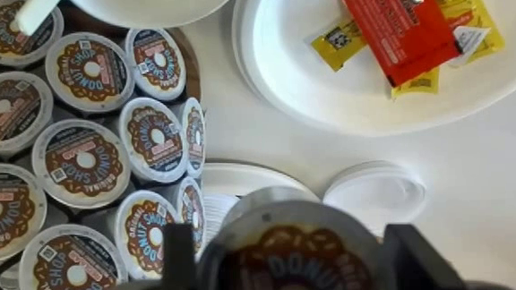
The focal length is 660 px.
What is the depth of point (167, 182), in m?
0.356
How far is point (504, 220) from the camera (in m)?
0.648
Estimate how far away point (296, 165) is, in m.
0.568
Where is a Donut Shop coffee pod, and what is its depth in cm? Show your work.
Pixel: (150, 135)
Endpoints: (139, 98), (167, 183)
Apparent span = sqrt((167 - 139)^2 + (183 - 98)^2) = 89 px
Actual span: about 5.0 cm
Distance from the camera = focal length * actual span / apparent span = 660 * 5.0 / 89 = 37.1 cm
